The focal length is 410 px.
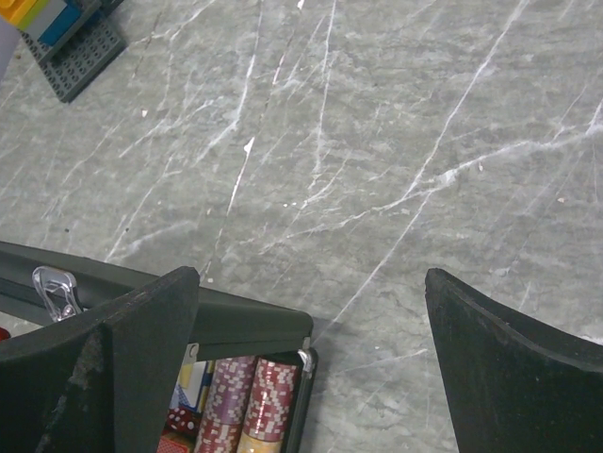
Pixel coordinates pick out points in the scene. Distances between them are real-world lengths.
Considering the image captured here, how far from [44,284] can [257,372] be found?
22.3 cm

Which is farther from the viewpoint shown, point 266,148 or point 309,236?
point 266,148

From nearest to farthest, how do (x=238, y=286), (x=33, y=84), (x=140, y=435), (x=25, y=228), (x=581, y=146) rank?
(x=140, y=435) → (x=581, y=146) → (x=238, y=286) → (x=25, y=228) → (x=33, y=84)

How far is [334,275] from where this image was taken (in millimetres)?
421

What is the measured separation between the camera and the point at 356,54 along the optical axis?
46.6cm

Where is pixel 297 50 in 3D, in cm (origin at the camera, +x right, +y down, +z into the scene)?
(-0.5, -21.4, 49.6)

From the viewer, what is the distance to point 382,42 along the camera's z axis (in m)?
0.457

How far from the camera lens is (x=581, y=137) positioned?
0.362 metres

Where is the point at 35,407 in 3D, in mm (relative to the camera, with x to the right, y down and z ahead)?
(-45, 30, 71)

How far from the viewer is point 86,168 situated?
0.583m

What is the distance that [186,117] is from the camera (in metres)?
0.537

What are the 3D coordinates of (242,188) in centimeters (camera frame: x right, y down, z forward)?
(-6.8, -4.5, 48.4)

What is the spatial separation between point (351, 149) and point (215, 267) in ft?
0.668

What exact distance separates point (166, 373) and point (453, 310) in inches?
3.43

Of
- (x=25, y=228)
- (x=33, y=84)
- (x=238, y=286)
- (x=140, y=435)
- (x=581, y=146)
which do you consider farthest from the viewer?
(x=33, y=84)

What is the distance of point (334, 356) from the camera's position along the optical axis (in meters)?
0.404

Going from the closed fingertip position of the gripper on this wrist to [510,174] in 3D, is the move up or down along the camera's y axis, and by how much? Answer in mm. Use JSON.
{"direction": "up", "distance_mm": 68}

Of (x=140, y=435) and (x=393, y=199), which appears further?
(x=393, y=199)

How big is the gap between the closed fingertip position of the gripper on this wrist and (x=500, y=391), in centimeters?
7.8

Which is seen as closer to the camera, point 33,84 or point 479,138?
point 479,138

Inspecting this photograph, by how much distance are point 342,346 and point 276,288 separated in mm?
93

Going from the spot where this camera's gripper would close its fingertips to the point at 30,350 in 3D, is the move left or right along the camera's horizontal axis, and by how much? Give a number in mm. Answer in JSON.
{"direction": "left", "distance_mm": 52}

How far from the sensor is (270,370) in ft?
1.232

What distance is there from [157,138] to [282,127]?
7.04 inches

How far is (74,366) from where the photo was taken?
0.081 m

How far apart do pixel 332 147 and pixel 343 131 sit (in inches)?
0.86

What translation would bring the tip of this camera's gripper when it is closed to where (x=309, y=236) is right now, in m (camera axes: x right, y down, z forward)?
(0.006, -0.007, 0.291)
